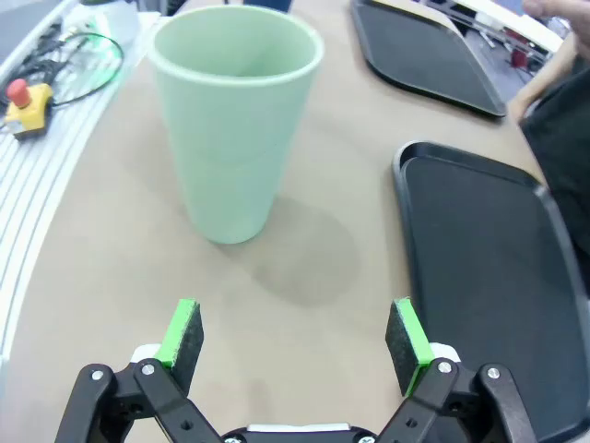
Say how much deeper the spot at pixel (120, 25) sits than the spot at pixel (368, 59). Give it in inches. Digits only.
4.2
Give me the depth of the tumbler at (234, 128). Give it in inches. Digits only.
5.9
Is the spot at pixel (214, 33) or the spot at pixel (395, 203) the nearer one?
spot at pixel (214, 33)
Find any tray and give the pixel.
(489, 257)
